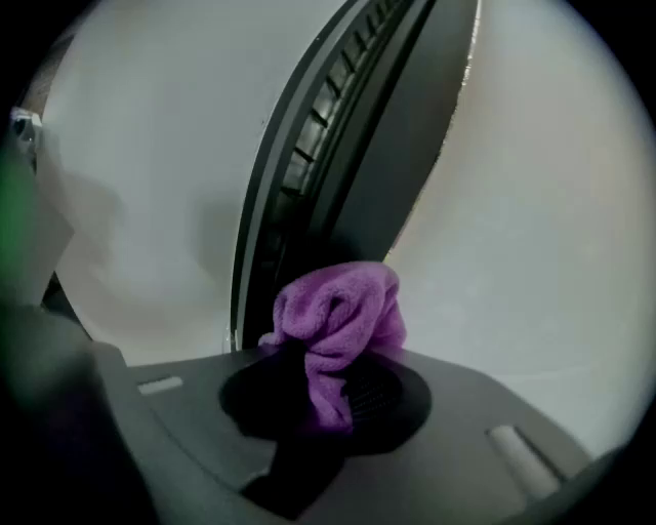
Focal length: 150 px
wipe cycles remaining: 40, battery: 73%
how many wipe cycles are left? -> 40 cycles
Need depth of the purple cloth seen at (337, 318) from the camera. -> 7.7 centimeters
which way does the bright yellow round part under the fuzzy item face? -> It's black, not yellow
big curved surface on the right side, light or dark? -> Light, off-white
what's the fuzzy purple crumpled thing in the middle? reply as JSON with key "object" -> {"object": "cloth"}
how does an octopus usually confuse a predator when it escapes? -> It squirts a cloud of dark ink into the water.
